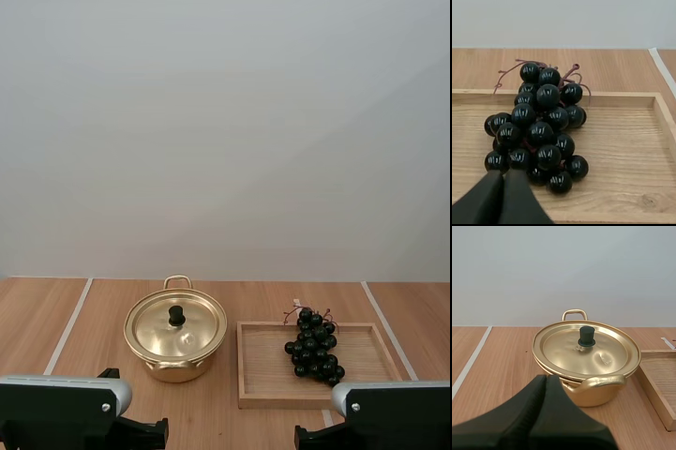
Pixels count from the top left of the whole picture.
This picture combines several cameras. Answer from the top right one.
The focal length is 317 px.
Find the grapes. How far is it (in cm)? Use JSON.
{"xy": [538, 129], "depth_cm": 25.0}
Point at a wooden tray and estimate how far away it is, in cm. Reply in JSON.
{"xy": [637, 169], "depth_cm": 27.3}
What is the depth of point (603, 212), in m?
0.239
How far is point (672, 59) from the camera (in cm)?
44.6
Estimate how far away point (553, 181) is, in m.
0.241
